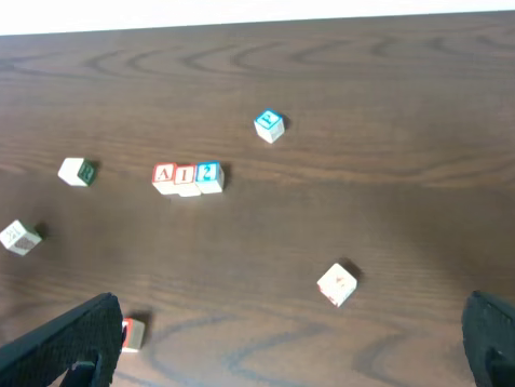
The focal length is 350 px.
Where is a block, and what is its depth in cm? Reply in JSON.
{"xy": [17, 237], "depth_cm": 45.3}
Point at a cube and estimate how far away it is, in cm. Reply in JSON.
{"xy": [270, 128], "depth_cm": 48.6}
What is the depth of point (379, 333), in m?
0.367
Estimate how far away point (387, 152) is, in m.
0.475
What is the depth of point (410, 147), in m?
0.474
